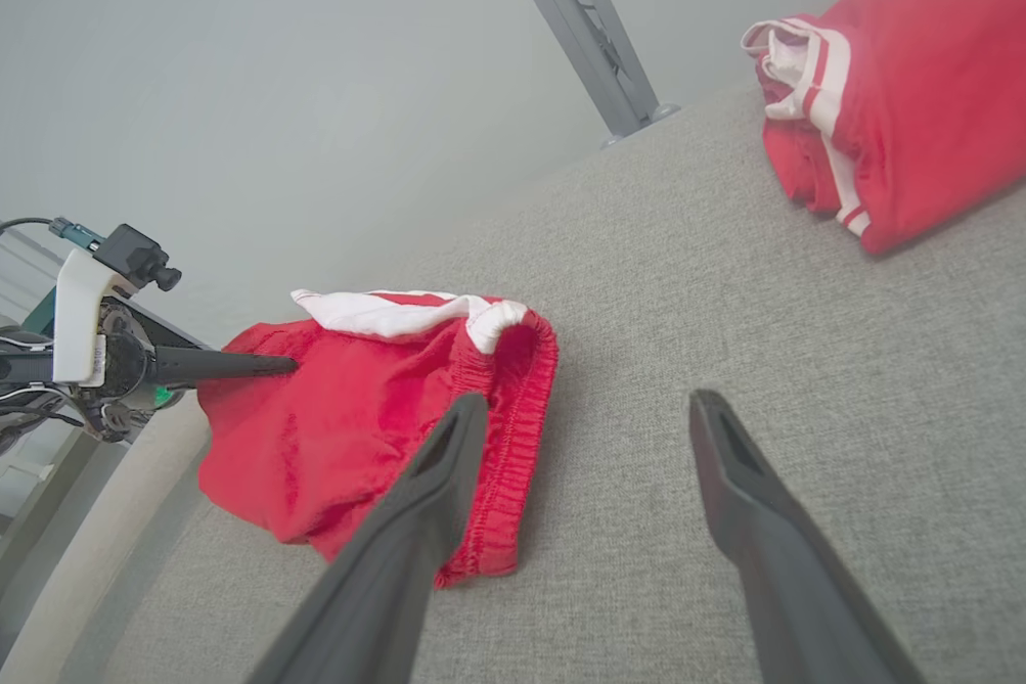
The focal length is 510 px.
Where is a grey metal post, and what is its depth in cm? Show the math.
Pixel: (591, 39)
Edge pixels: (561, 49), (619, 16)
Span in the image = √((619 − 561)² + (49 − 16)²) = 67 px
Physical span ≈ 6.9 cm
Distance from the camera = focal length × physical span / span in the image = 510 × 6.9 / 67 = 52.5 cm
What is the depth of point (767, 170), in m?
0.230
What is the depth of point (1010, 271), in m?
0.143
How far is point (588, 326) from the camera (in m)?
0.225
